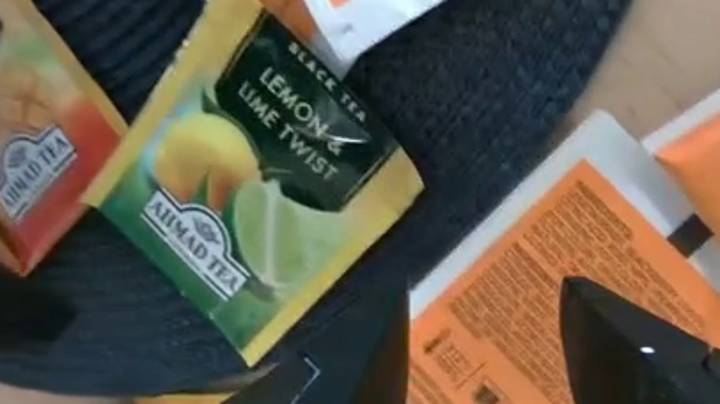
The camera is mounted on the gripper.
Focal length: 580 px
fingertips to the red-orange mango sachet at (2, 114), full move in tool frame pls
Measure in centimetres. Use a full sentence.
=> The hand-frame displacement from the fingertips to the red-orange mango sachet at (2, 114) is 13.2 centimetres left, 2.5 centimetres up and 6.2 centimetres forward.
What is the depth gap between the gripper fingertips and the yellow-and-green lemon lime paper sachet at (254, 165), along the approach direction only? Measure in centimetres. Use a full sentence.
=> The approach depth from the fingertips to the yellow-and-green lemon lime paper sachet at (254, 165) is about 3.9 centimetres.
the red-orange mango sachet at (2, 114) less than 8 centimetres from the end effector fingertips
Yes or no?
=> No.
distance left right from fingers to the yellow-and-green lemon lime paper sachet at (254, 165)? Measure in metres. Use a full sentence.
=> The sideways correction needed to align the end effector with the yellow-and-green lemon lime paper sachet at (254, 165) is 0.056 metres left.
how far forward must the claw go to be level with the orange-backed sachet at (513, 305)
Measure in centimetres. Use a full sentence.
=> Measured along the approach axis, the fingertips are short of the orange-backed sachet at (513, 305) by 2.1 centimetres.
